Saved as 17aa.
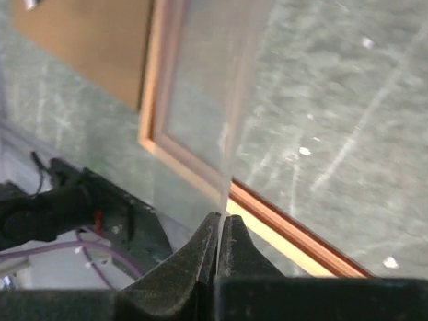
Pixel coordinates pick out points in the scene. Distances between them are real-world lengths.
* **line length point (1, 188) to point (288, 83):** 38cm
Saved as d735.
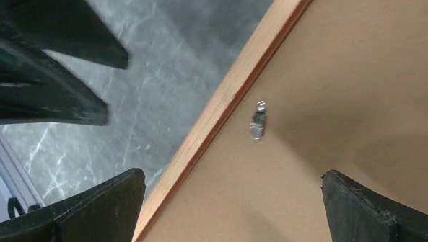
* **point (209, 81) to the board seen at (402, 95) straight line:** 13cm
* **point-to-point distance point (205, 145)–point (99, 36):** 10cm
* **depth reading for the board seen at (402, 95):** 15cm
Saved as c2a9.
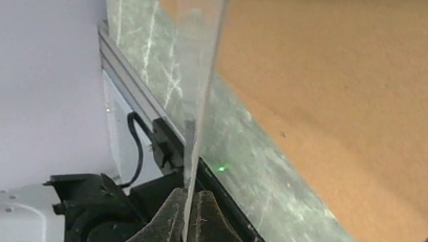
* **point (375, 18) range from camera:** 21cm
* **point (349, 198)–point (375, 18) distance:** 11cm
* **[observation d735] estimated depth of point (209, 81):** 23cm
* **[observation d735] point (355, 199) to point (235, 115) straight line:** 12cm
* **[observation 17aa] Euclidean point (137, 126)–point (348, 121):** 26cm
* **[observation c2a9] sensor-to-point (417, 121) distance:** 21cm
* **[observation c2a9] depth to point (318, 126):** 27cm
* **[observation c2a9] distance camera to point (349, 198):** 27cm
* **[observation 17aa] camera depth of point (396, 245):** 28cm
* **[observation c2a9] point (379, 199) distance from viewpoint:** 25cm
